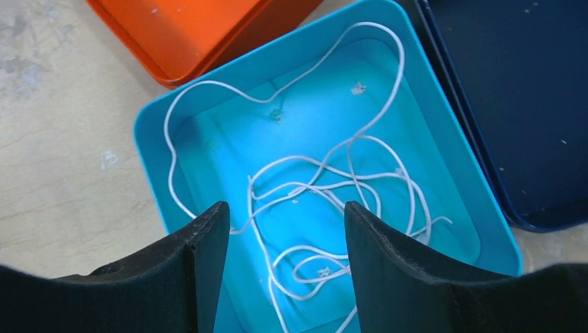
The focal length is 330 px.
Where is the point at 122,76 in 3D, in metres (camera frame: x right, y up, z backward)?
(-0.145, 0.077, -0.277)

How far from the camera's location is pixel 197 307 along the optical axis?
0.095 metres

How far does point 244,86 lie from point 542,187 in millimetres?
219

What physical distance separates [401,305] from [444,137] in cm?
16.1

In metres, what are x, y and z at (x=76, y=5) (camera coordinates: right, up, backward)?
(-0.193, 0.142, -0.288)

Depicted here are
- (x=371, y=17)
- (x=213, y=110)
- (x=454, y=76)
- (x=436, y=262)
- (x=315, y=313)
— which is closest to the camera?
(x=436, y=262)

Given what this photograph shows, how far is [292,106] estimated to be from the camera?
251 millimetres

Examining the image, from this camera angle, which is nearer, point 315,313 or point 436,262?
point 436,262

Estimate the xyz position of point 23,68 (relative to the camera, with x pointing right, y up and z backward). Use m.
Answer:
(-0.244, 0.088, -0.292)

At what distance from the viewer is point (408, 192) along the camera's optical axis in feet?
0.768

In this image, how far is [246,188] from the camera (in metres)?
0.252

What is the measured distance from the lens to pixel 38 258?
0.906 feet

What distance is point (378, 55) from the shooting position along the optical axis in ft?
0.800

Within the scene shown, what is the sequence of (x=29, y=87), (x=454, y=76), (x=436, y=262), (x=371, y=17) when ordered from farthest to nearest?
1. (x=29, y=87)
2. (x=371, y=17)
3. (x=454, y=76)
4. (x=436, y=262)

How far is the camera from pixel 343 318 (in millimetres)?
231

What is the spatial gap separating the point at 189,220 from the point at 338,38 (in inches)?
6.42

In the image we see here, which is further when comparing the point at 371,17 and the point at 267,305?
the point at 267,305

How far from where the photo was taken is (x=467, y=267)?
0.074 metres

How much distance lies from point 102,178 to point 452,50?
0.292m

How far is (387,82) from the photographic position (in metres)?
0.242

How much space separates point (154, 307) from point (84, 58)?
0.962 ft

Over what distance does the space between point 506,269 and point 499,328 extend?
16.7cm

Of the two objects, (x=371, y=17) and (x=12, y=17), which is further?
(x=12, y=17)
